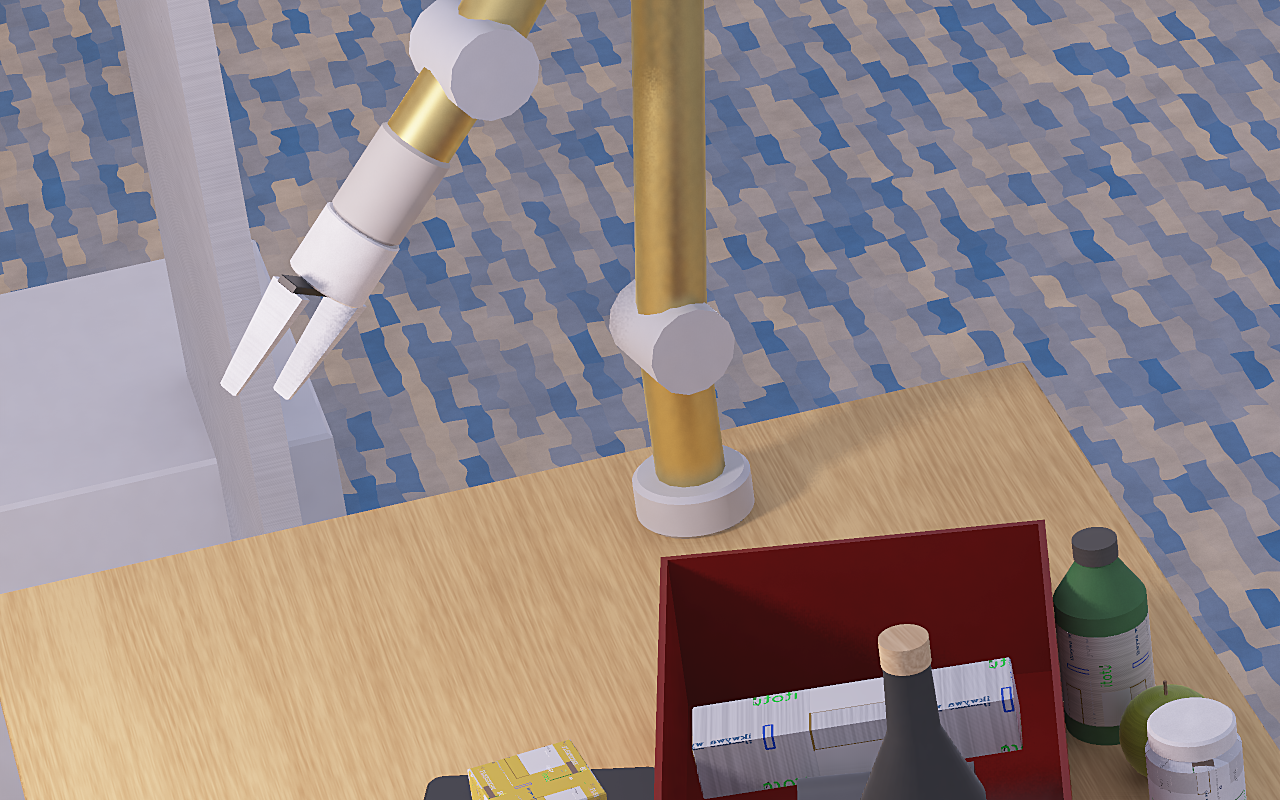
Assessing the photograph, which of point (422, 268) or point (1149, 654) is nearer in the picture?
point (1149, 654)

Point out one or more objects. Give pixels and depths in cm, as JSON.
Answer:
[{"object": "bottle", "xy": [1101, 637], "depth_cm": 351.8}, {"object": "jar", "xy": [1194, 752], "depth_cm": 336.2}]

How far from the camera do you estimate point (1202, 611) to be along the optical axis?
16.391 ft

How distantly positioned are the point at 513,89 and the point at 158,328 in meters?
1.485

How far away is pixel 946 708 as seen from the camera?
338.7 centimetres

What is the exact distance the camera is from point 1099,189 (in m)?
5.768

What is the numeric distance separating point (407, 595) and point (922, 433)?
0.409 m

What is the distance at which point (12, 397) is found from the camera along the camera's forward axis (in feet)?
16.281

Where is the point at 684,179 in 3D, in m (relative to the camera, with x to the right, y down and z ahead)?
(0.031, -0.155, 3.749)

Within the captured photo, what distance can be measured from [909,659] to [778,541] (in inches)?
28.38

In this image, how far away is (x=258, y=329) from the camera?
364.4cm

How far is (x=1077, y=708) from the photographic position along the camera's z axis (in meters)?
3.556

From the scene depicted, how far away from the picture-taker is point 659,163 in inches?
147.29

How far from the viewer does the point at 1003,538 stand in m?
3.592

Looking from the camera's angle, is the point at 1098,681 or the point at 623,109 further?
the point at 623,109

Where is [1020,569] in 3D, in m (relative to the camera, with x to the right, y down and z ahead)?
(0.256, 0.114, 3.604)

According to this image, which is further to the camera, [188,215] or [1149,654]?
[188,215]

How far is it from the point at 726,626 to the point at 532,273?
84.99 inches
